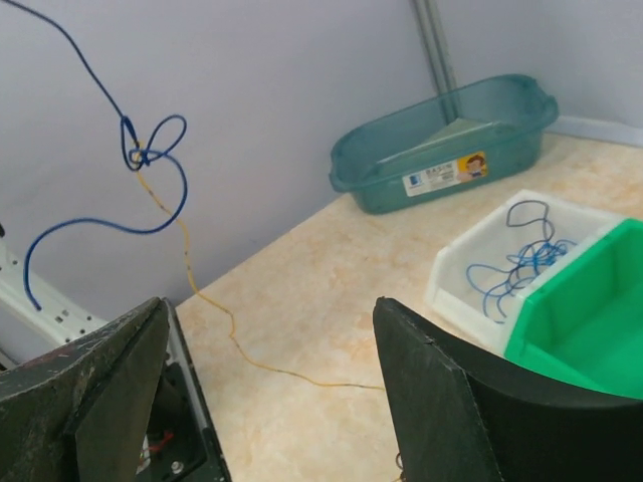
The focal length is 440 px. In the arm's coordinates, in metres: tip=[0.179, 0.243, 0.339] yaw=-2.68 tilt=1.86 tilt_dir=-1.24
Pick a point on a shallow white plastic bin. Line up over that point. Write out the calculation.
Shallow white plastic bin: pixel (489, 241)
Spot straight below the gripper: below the image
Gap right in the image ≈ 0.161 m
Gap up in the image ≈ 0.328 m
Image right, in the arm's axes = (cos(yaw), sin(yaw)) = (cos(-2.68), sin(-2.68)) = (-0.895, -0.445)
Image up, in the arm's axes = (-sin(yaw), cos(yaw)) = (0.445, -0.895)
Move = gap right × image right + gap up × image up = 0.161 × (-0.895, -0.445) + 0.328 × (0.445, -0.895) = (0.002, -0.365) m
Goal = tip + move = (0.179, 0.243) + (0.002, -0.365) = (0.181, -0.122) m
Distance to move = √(0.002² + (-0.365)²) = 0.365 m
Already lined up (within 0.02 m)? 0.365 ≥ 0.02, so no
